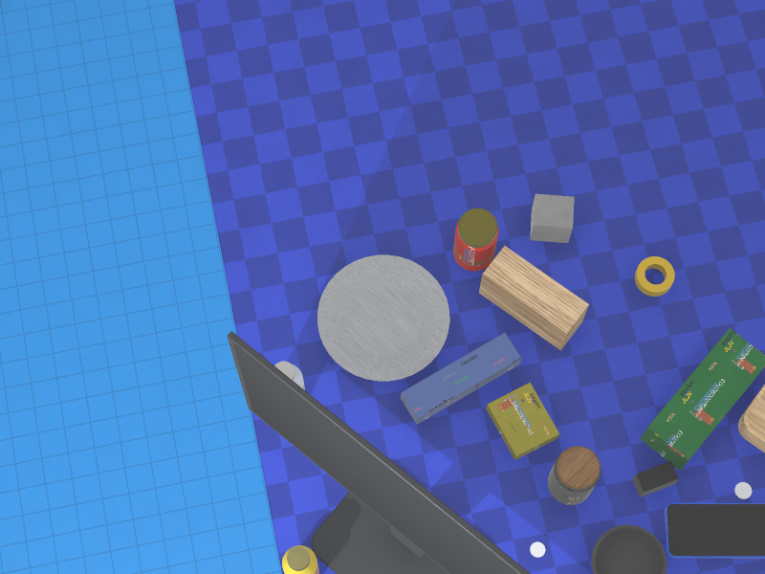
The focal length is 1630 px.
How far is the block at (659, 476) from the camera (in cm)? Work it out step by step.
Real size ≈ 5.8 cm
Edges: (635, 486), (674, 471)
Size in the image = √((674 - 635)² + (486 - 471)²) = 42 px
Depth = focal length × real size / size in the image = 1630 × 5.8 / 42 = 225.1 cm
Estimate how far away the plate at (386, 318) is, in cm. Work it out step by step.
Real size ≈ 19.1 cm
Edges: (317, 318), (448, 318)
Size in the image = 448 - 317 = 131 px
Depth = focal length × real size / size in the image = 1630 × 19.1 / 131 = 237.7 cm
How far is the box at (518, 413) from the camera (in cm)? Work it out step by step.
Real size ≈ 8.7 cm
Edges: (508, 394), (537, 448)
Size in the image = √((537 - 508)² + (448 - 394)²) = 61 px
Depth = focal length × real size / size in the image = 1630 × 8.7 / 61 = 232.5 cm
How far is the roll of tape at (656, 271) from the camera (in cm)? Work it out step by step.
Real size ≈ 6.0 cm
Edges: (645, 294), (663, 258)
Size in the image = √((663 - 645)² + (294 - 258)²) = 40 px
Depth = focal length × real size / size in the image = 1630 × 6.0 / 40 = 244.5 cm
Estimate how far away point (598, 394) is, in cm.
234.9
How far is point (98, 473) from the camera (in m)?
3.212
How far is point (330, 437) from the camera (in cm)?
194.4
